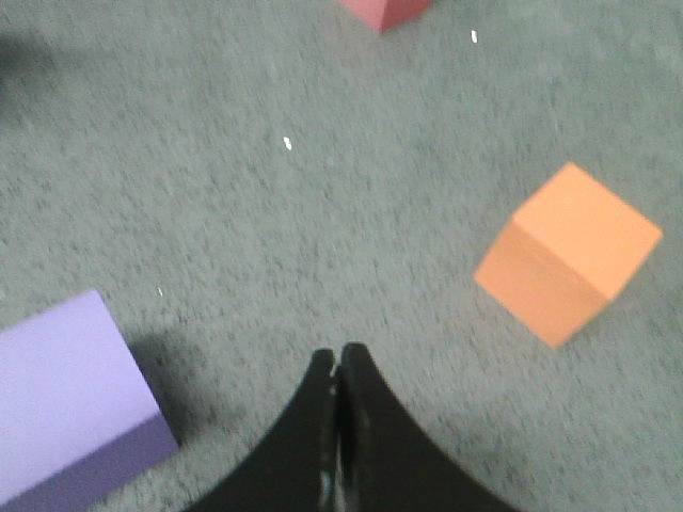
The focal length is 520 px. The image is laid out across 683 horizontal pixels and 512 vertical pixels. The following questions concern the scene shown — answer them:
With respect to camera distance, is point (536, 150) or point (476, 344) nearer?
point (476, 344)

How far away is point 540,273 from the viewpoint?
10.88 inches

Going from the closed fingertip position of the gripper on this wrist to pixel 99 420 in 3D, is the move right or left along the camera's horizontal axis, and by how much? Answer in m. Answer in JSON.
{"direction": "left", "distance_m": 0.090}

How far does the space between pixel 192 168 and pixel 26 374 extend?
169mm

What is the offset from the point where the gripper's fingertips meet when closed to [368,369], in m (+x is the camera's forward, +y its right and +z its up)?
(-0.016, 0.003, 0.008)

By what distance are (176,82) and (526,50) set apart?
290 millimetres

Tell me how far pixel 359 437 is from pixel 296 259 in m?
0.233

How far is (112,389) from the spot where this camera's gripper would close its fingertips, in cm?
12.3

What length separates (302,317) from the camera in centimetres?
29.0

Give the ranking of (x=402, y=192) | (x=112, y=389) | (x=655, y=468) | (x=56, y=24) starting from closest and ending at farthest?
(x=112, y=389) < (x=655, y=468) < (x=402, y=192) < (x=56, y=24)

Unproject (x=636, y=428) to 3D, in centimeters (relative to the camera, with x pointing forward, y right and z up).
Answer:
(28.3, 15.9, -9.8)

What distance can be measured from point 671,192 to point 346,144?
23.9cm

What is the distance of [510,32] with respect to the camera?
0.462 metres

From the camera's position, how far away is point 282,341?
0.281 metres

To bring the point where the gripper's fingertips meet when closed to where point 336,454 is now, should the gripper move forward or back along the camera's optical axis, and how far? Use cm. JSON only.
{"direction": "back", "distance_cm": 3.9}

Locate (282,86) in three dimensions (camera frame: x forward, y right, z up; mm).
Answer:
(385, -41, 115)

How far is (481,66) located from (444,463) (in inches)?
16.27

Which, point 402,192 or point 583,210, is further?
point 402,192

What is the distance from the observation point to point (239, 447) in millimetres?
250

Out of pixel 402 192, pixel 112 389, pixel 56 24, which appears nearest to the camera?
pixel 112 389

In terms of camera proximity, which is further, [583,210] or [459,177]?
[459,177]

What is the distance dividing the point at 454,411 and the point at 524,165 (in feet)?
0.627

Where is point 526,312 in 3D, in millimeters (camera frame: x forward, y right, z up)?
(301, 107, -39)

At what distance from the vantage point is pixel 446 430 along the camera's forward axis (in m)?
0.268

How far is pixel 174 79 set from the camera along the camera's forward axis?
37.3cm

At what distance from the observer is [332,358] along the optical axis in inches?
4.21

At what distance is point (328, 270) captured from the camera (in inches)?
12.12
